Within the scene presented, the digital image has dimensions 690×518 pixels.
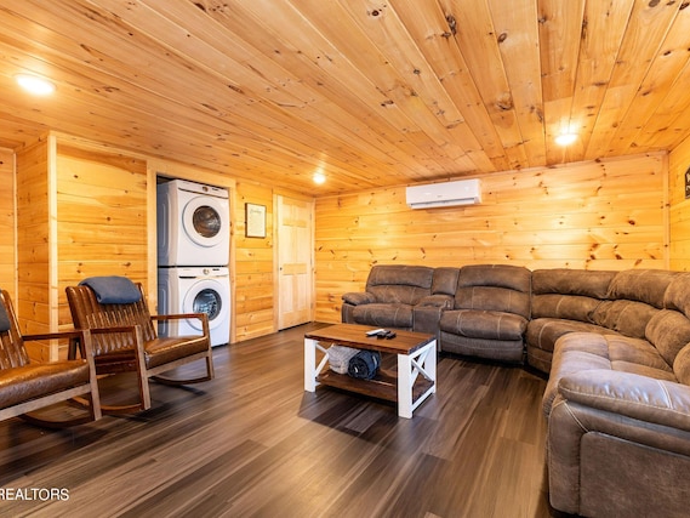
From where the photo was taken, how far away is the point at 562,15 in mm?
1481

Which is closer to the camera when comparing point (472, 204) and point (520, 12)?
point (520, 12)

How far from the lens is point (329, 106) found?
2368 millimetres

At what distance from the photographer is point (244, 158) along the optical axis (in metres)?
3.63

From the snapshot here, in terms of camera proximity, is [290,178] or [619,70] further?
[290,178]

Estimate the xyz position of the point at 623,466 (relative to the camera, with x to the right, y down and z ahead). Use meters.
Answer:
(1.05, 0.78, 1.29)

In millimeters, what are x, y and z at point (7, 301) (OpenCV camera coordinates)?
(-2289, 288, 2366)

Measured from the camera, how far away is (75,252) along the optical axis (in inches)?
119

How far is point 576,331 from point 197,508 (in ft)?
9.82

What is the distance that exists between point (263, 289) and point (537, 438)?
366cm

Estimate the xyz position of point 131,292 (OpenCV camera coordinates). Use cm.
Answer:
(-181, 29, 295)

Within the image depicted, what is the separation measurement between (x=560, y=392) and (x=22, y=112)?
3.71 meters

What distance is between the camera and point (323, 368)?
2.99 m

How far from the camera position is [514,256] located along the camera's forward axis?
4.28 metres

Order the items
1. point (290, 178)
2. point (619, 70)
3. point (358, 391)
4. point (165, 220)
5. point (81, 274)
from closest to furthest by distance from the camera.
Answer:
1. point (619, 70)
2. point (358, 391)
3. point (81, 274)
4. point (165, 220)
5. point (290, 178)

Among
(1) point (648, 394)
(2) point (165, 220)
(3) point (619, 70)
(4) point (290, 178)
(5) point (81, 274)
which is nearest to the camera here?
(1) point (648, 394)

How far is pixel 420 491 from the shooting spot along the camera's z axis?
1560 millimetres

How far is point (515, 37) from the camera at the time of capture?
5.36 feet

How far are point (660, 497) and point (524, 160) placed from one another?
11.1ft

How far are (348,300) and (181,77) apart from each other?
3.01 meters

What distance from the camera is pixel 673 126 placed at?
2.86 m

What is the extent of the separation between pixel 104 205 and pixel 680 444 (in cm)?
410

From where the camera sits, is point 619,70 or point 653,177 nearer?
point 619,70
